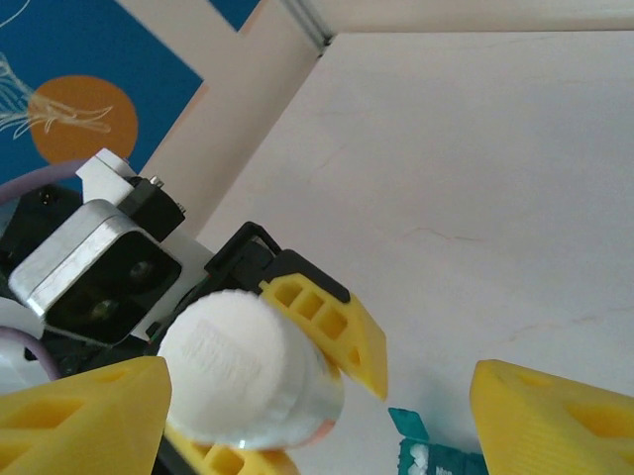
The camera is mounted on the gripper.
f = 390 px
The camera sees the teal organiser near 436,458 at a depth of 32.6cm.
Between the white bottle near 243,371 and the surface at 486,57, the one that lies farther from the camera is the surface at 486,57.
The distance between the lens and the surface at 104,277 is 12.9cm.
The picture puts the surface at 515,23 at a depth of 50.9cm.
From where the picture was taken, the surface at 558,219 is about 37.5cm away.
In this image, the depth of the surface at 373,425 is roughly 39.1cm.
